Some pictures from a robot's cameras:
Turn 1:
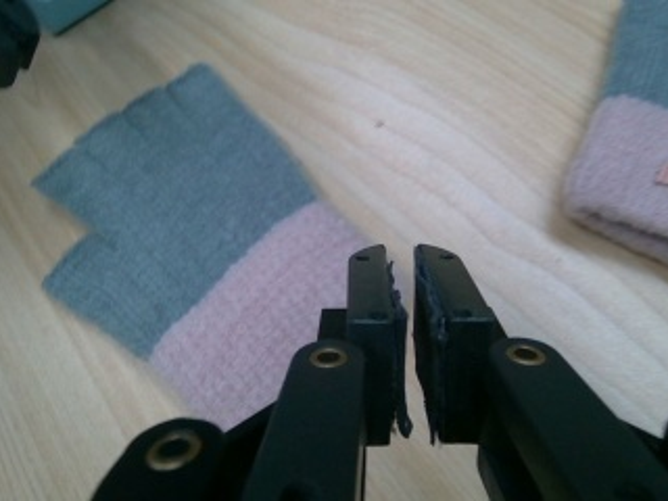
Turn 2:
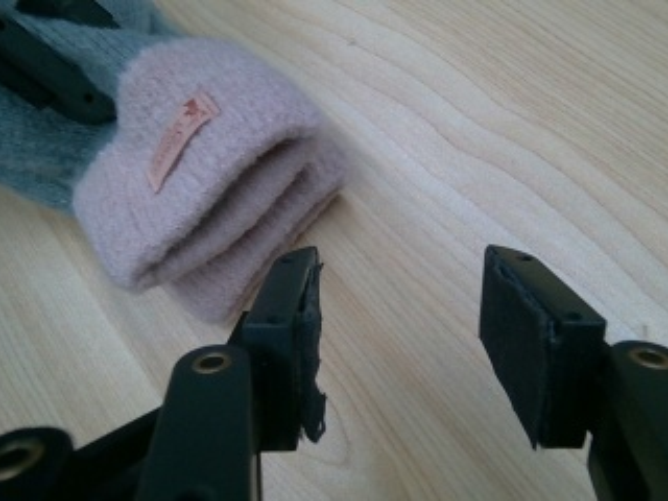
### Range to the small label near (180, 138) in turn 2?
Approximately 13.9 cm.

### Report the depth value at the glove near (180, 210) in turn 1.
It's about 18.2 cm away.

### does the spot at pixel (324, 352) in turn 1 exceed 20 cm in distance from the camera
no

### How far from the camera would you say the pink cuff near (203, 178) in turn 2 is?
Looks like 13.6 cm.

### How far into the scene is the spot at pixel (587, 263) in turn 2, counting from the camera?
I'd say 15.8 cm.

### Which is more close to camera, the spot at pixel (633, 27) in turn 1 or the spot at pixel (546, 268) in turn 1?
The spot at pixel (546, 268) in turn 1, it seems.

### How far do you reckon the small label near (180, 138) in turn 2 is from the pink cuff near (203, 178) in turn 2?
The distance is about 1.5 cm.

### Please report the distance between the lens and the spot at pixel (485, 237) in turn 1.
16.9 cm or so.

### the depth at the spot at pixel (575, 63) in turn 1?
Maybe 19.0 cm.

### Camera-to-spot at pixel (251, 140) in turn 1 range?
19.5 cm or so.

